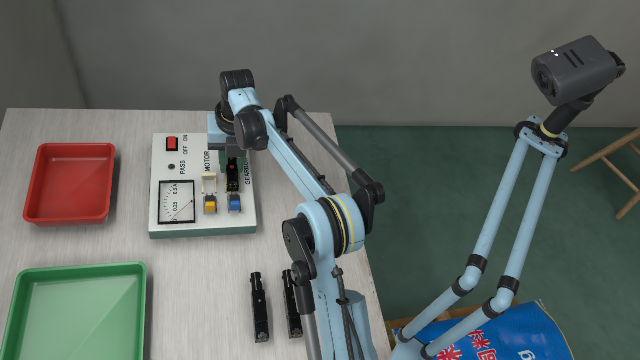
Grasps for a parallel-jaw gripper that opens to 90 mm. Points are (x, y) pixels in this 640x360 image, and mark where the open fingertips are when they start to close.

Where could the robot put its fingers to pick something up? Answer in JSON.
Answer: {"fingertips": [[245, 306], [270, 304]]}

